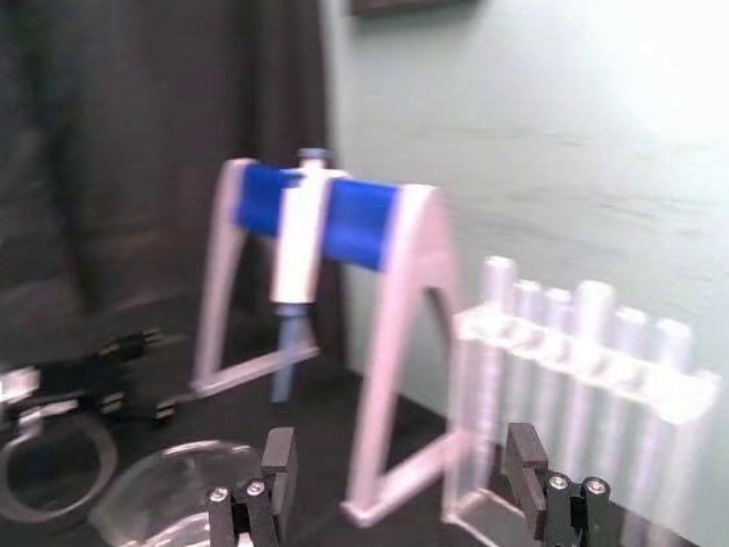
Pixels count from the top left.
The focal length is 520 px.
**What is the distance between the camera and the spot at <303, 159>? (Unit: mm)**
Approximately 969 mm.

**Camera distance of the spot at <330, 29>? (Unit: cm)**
Approximately 94.9 cm.

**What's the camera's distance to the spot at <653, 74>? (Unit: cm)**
Approximately 60.2 cm.

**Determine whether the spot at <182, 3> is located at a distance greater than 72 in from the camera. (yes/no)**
No.

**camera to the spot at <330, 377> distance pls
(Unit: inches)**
Approximately 26.4 in.

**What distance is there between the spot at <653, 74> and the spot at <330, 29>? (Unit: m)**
Approximately 0.570 m.

